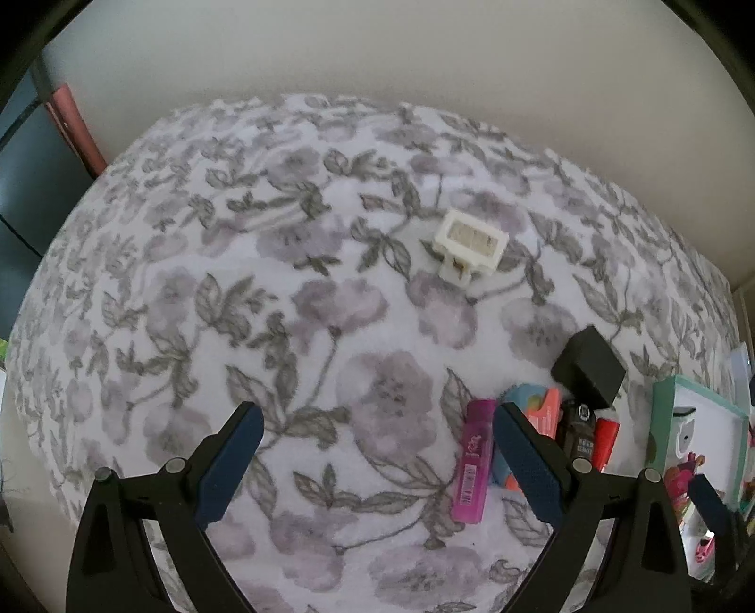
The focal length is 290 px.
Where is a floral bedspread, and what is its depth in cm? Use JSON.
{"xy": [253, 254], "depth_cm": 22.1}
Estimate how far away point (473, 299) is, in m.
0.207
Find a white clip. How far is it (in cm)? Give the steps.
Position in the image: (470, 245)
Opposite edges: (434, 236), (497, 266)
Span in pixels = √((497 − 434)² + (266 − 236)²) = 70 px
Real span ≈ 5.0 cm
Depth = focal length × real span ÷ span in pixels = 290 × 5.0 ÷ 70 = 20.7 cm
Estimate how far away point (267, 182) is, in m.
0.263
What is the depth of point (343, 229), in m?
0.225
